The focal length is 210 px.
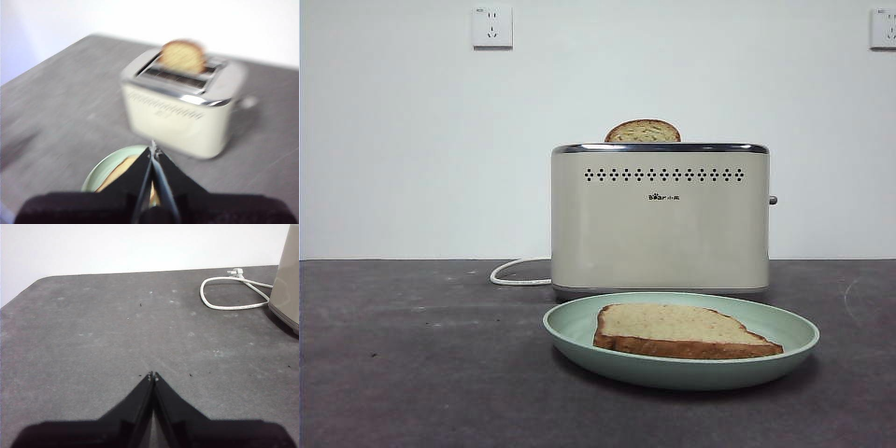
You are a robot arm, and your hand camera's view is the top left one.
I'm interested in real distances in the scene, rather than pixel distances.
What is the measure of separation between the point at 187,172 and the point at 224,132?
123mm

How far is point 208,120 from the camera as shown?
39.5 cm

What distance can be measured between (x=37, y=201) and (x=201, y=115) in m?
0.36

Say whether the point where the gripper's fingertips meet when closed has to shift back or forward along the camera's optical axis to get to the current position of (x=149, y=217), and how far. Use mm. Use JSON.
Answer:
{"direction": "back", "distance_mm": 52}

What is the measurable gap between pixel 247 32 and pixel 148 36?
0.41 m

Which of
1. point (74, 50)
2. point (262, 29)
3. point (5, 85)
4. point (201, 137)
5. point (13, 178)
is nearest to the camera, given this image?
point (201, 137)

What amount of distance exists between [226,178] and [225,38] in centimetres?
53.7

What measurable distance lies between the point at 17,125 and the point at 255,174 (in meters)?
0.66

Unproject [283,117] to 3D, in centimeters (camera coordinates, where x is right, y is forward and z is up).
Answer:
(34.8, 56.7, -1.8)

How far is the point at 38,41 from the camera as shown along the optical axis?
132.2 centimetres

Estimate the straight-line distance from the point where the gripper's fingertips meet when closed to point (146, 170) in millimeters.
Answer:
36

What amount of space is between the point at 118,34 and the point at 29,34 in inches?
24.80

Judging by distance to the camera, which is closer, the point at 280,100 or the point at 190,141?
the point at 190,141

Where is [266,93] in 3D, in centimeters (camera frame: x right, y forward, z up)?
(34.3, 64.4, 5.4)

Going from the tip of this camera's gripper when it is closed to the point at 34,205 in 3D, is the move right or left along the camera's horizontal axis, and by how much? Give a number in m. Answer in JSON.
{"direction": "left", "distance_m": 0.030}

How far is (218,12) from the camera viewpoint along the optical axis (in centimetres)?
73.5

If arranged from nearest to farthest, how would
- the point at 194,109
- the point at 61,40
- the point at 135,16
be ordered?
the point at 194,109
the point at 135,16
the point at 61,40

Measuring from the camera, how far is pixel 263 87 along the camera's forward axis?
2.189ft

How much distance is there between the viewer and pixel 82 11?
40.38 inches

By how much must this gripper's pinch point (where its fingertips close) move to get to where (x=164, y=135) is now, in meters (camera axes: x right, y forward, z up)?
(0.026, 0.354, -0.029)

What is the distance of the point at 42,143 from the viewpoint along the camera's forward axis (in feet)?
1.88

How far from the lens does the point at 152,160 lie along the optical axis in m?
0.11

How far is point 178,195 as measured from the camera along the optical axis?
7.4 cm

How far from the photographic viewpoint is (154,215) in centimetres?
8.3

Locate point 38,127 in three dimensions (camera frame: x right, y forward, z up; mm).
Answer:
(-336, 623, -47)

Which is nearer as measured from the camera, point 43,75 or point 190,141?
point 190,141

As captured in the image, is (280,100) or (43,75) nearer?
(280,100)
